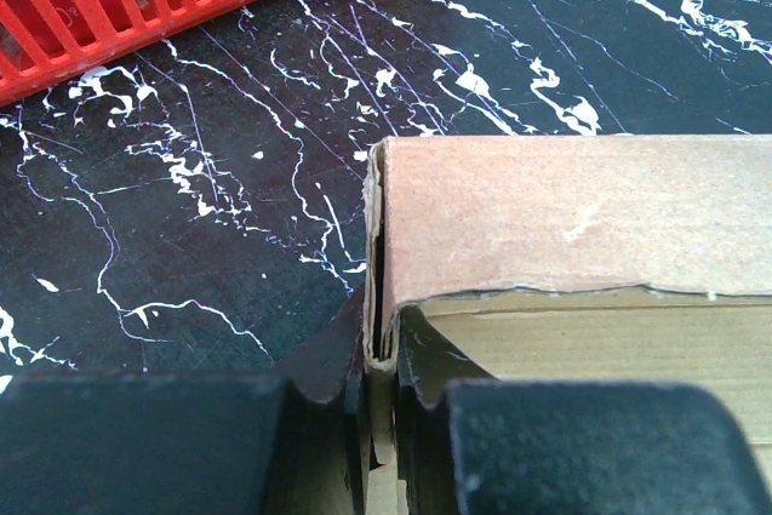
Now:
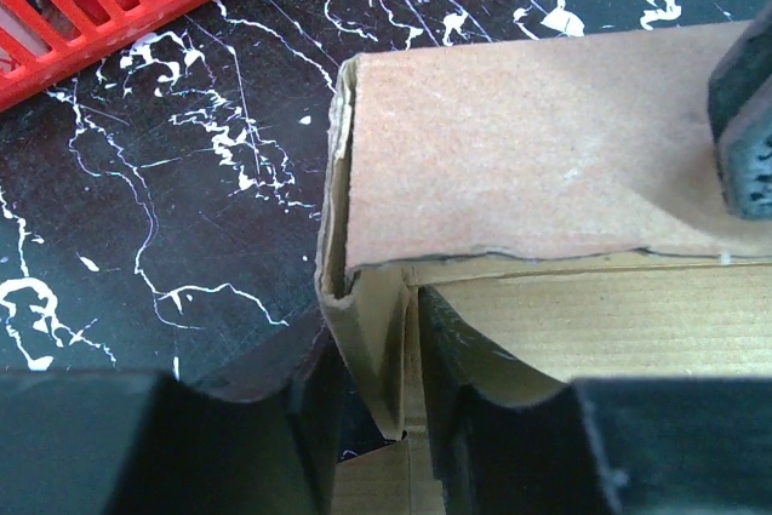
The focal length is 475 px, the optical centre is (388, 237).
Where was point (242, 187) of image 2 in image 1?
[202, 213]
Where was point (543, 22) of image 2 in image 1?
[457, 82]
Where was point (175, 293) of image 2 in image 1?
[140, 310]
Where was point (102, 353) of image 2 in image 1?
[67, 368]
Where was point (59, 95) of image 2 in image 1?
[2, 120]
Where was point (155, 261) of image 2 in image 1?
[118, 281]
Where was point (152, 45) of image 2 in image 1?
[102, 78]
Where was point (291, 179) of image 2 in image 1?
[247, 207]
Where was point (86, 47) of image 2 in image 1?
[37, 78]
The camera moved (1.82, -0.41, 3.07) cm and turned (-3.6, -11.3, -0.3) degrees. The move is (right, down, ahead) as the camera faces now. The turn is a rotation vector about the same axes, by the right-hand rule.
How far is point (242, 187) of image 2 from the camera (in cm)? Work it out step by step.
In image 1: (202, 213)
Lens distortion: small
Corrected for the turn = (202, 213) rotated by (3.6, 11.3, 0.3) degrees = (303, 184)
Parallax in x = 303 − 242 = 61 px
Pixels from centre = 303 − 388 = -85 px
Depth = (focal length × move right − pixels from centre × move ahead) ÷ parallax = (475 × 1.82 − (-85) × 3.07) ÷ 61 = (864.5 − (-260.95)) ÷ 61 = 1125.45 ÷ 61 = 18.4 cm
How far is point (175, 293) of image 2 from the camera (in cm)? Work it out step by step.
In image 1: (140, 310)
Lens distortion: small
Corrected for the turn = (140, 310) rotated by (3.6, 11.3, 0.3) degrees = (250, 274)
Parallax in x = 250 − 175 = 75 px
Pixels from centre = 250 − 388 = -138 px
Depth = (focal length × move right − pixels from centre × move ahead) ÷ parallax = (475 × 1.82 − (-138) × 3.07) ÷ 75 = (864.5 − (-423.66)) ÷ 75 = 1288.16 ÷ 75 = 17.2 cm
